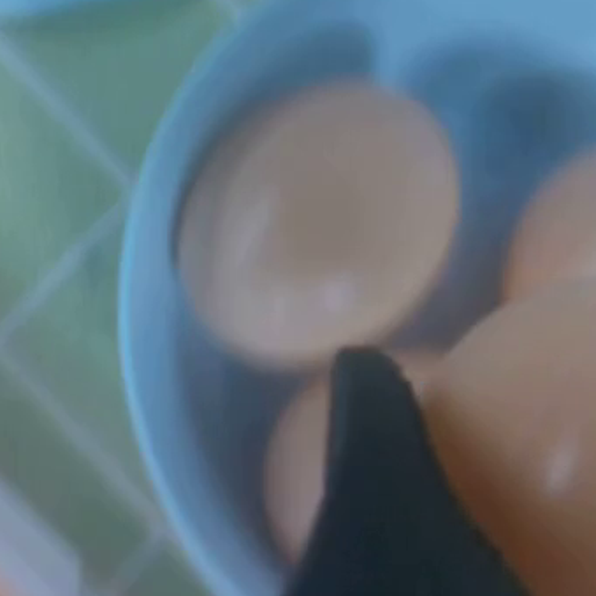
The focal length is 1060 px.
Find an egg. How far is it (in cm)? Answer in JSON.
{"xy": [319, 217], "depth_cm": 18.0}
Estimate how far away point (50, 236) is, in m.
0.218
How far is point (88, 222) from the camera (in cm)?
21.9
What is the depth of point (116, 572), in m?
0.210
